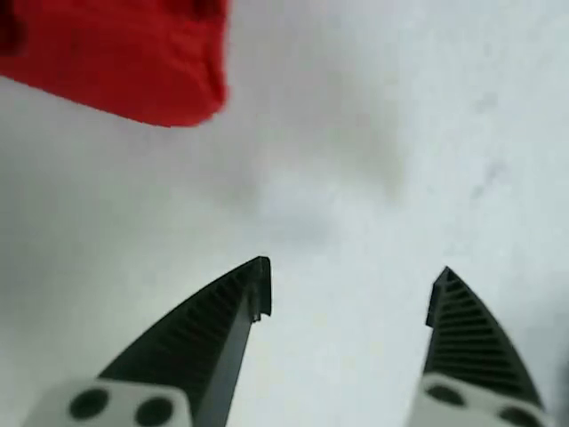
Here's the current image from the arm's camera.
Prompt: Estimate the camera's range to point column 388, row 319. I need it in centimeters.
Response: It's about 15.8 centimeters away.

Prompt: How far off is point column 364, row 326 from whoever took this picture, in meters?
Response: Roughly 0.158 meters.

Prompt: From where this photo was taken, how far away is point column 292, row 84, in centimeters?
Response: It's about 13.3 centimeters away.

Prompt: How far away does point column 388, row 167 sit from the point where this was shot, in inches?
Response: That's 5.6 inches.

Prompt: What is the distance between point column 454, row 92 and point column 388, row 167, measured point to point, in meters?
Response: They're about 0.034 meters apart.

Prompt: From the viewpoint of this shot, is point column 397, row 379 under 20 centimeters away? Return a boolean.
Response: True

